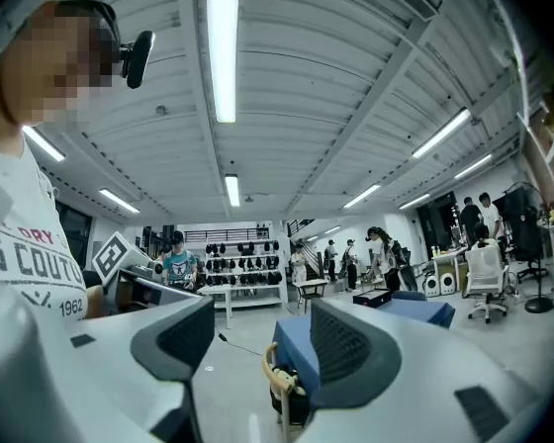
d(the surface at (255, 219), the surface at (278, 257)):
1.3 m
estimated depth of the surface at (379, 103):
1.3 m
depth of the surface at (268, 183):
3.2 m
range delta the surface at (352, 176) minus the surface at (328, 161):
0.8 m
distance between the surface at (352, 176) and the surface at (268, 183):
2.0 m
camera range to the surface at (278, 257):
3.9 m
